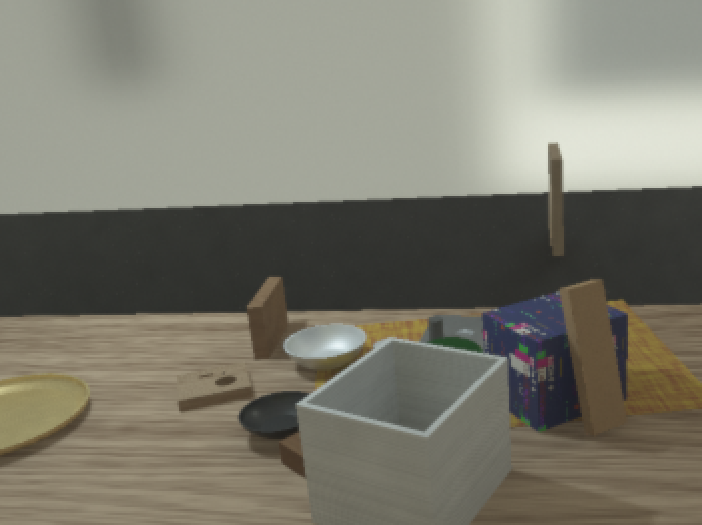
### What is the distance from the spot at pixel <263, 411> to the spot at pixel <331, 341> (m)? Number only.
0.194

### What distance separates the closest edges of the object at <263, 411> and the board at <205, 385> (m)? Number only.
0.056

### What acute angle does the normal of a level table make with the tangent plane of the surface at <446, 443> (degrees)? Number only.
0

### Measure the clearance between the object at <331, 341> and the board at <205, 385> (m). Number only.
0.053

